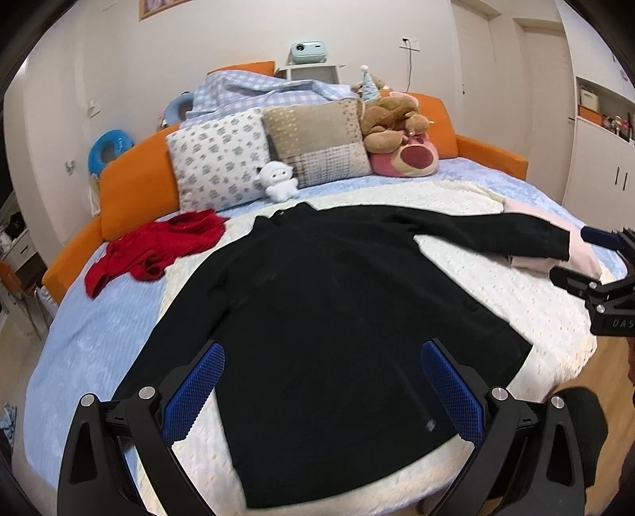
Looking through the camera, point (357, 203) is about 75.7 centimeters away.
As for point (273, 237) and point (495, 233), the farther away is point (273, 237).
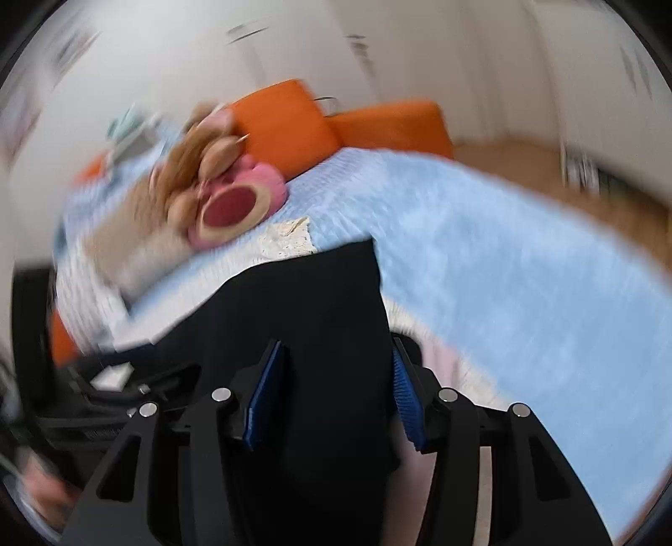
Looking through the camera, point (511, 211) is about 26.6 centimeters away.
As for point (190, 210) and point (168, 279), the farther away is point (168, 279).
